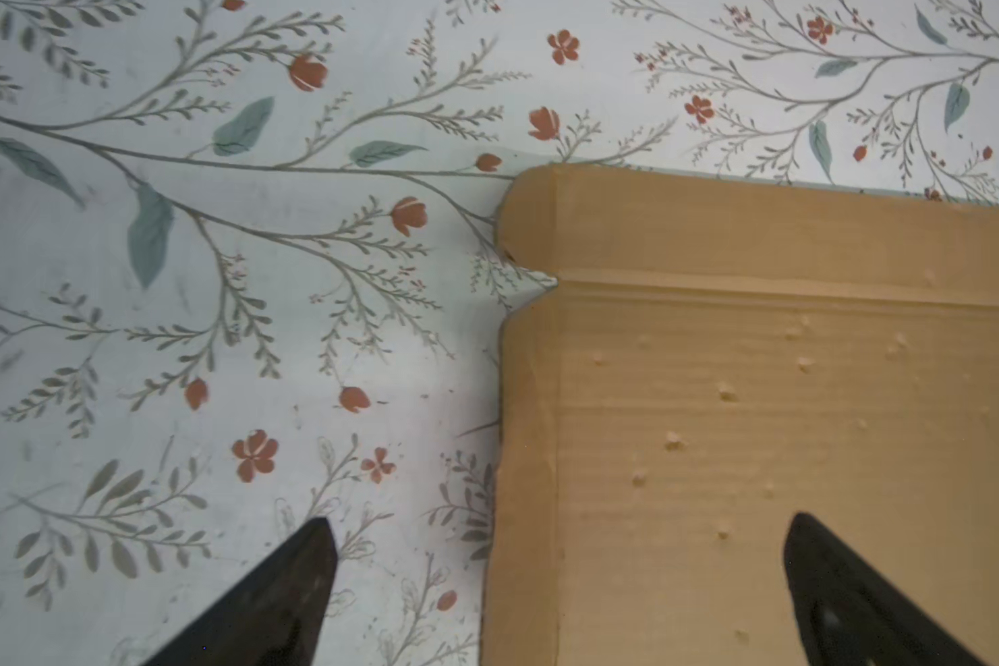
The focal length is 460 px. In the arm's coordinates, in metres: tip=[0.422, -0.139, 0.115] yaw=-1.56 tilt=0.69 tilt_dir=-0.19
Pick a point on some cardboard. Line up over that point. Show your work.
Cardboard: at (786, 438)
Where the gripper would land: (514, 466)
Offset right in the picture ≈ 0.125 m
Offset up in the picture ≈ 0.008 m
Picture right, in the arm's axes = (cos(yaw), sin(yaw)) = (cos(-1.56), sin(-1.56)) = (0.011, -1.000)
Picture up, in the arm's axes = (-sin(yaw), cos(yaw)) = (1.000, 0.011)
Move = offset right × picture right + offset up × picture up = 0.125 × (0.011, -1.000) + 0.008 × (1.000, 0.011) = (0.009, -0.125) m
Goal = tip + move = (0.422, -0.139) + (0.009, -0.125) = (0.431, -0.264) m
Length of the move = √(0.009² + (-0.125)²) = 0.125 m
Lined up already (within 0.02 m)? 0.125 ≥ 0.02, so no
